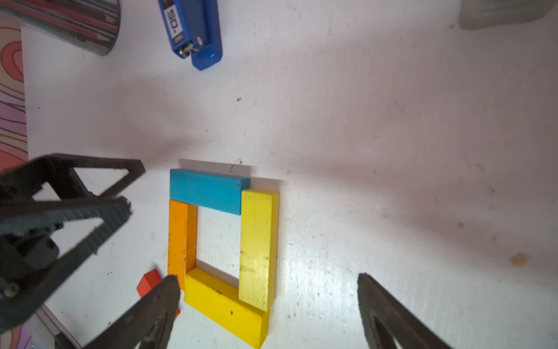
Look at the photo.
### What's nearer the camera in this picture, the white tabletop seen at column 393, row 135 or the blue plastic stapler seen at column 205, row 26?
The white tabletop.

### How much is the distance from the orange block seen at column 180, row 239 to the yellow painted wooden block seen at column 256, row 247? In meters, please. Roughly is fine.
0.09 m.

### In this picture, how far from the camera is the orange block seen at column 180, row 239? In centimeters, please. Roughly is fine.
21 cm.

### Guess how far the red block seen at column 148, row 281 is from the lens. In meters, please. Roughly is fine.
0.24 m.

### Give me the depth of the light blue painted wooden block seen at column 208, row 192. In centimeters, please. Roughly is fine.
18 cm.

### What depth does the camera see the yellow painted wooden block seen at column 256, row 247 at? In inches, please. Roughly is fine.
6 in.

